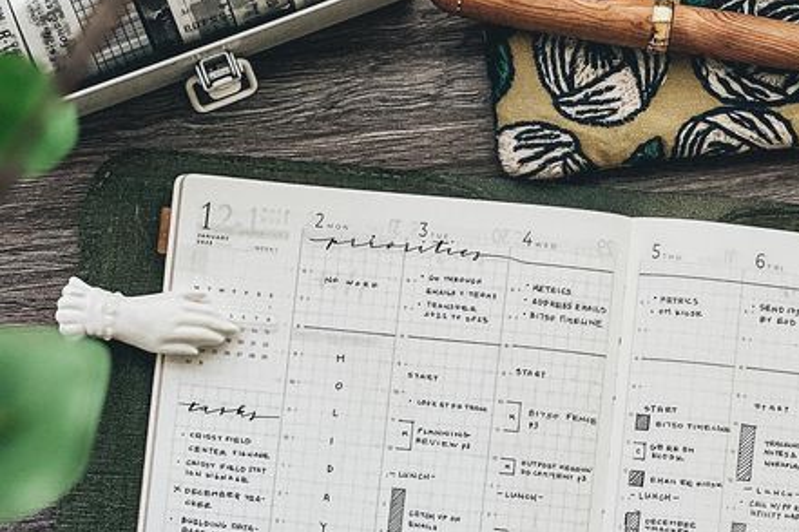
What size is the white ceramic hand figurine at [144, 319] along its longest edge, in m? Taking its longest dimension, the white ceramic hand figurine at [144, 319] measures about 0.057 m.
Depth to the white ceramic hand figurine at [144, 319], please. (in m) The estimated depth of the white ceramic hand figurine at [144, 319] from the camera is 0.635 m.
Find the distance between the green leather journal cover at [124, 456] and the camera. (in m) The distance between the camera and the green leather journal cover at [124, 456] comes out to 0.645 m.
